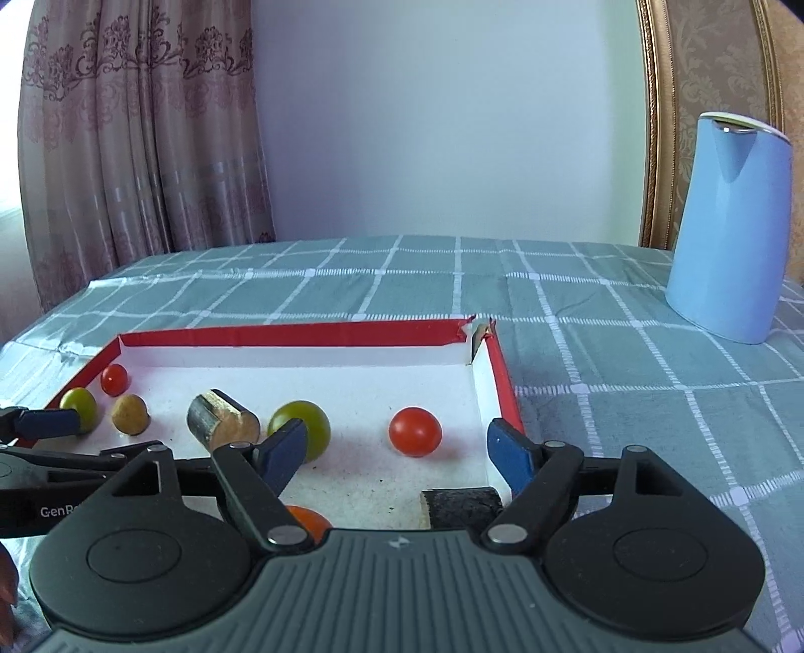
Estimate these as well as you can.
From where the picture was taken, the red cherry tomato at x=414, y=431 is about 20 centimetres away.
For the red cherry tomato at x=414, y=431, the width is 3 centimetres.
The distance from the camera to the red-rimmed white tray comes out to 28 centimetres.
